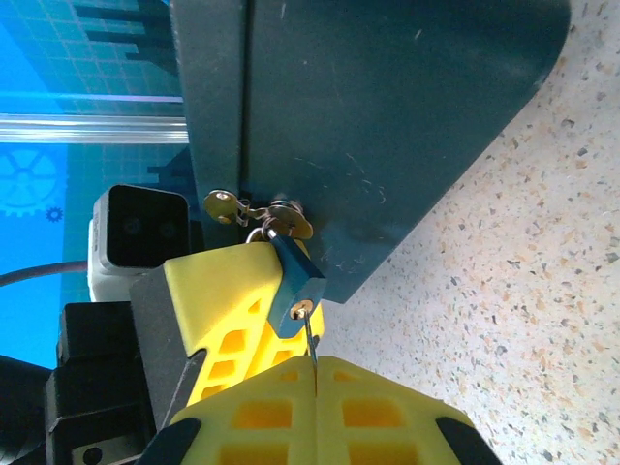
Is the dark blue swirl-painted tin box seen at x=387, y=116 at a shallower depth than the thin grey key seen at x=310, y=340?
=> Yes
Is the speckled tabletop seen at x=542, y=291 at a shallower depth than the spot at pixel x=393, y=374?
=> Yes
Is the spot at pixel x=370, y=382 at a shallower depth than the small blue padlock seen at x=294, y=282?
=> Yes
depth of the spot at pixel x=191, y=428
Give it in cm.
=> 6.2cm
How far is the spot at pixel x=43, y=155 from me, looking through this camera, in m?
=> 0.748m
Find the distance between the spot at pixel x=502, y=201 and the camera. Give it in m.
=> 0.145m
